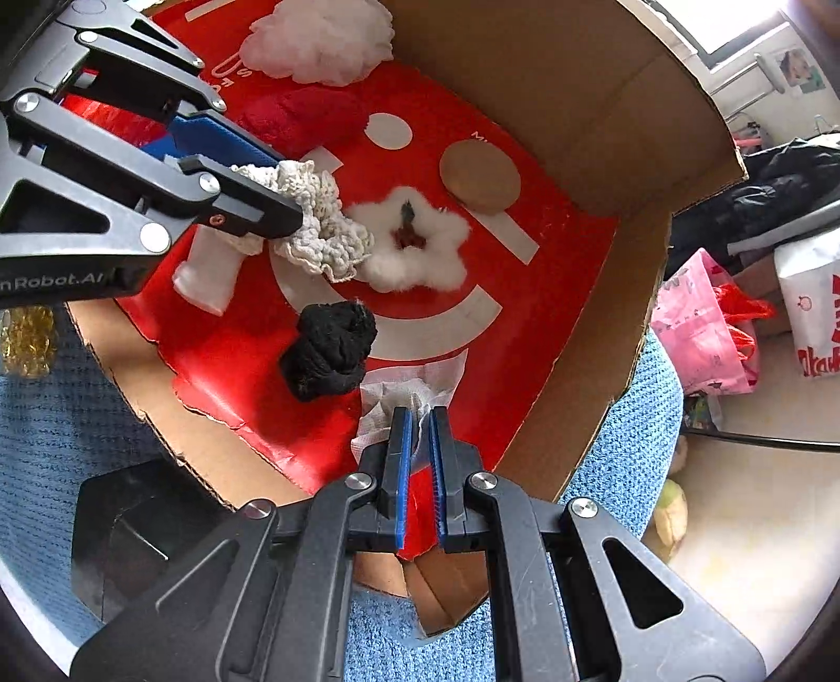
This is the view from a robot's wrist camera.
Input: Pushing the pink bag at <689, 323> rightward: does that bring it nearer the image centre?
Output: No.
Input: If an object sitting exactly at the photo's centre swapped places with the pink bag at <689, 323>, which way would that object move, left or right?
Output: Right.
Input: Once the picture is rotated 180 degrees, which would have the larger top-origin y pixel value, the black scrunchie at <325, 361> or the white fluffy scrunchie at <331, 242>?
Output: The white fluffy scrunchie.
